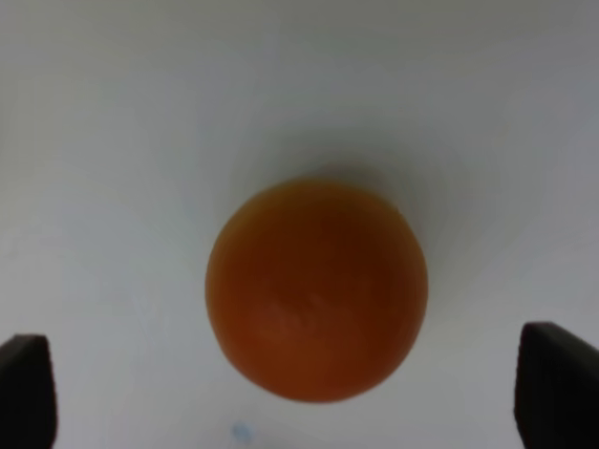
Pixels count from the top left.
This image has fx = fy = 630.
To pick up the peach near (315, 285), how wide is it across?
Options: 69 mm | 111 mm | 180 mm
69 mm
